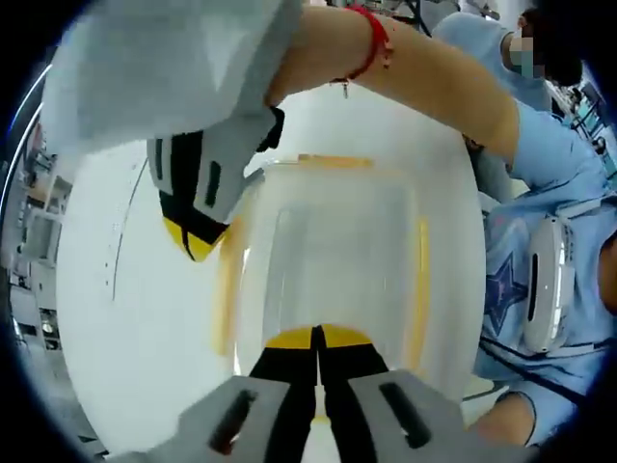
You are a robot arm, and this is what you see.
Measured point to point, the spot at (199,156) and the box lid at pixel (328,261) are 15.9 centimeters apart.
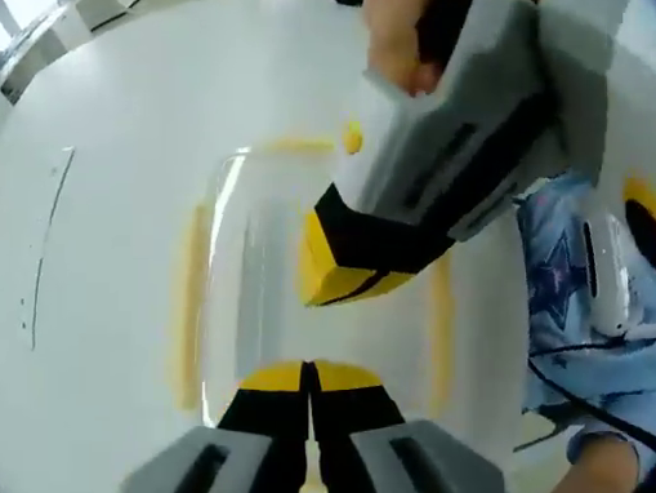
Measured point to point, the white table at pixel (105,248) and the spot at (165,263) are 8.5 centimeters apart.
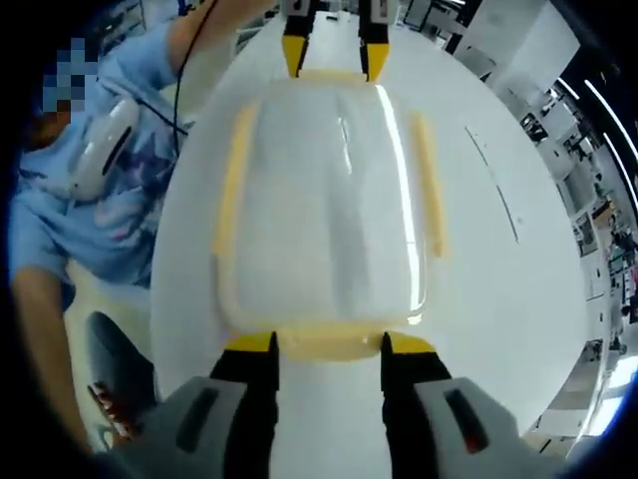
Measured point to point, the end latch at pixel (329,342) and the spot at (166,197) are 26.1 centimeters apart.
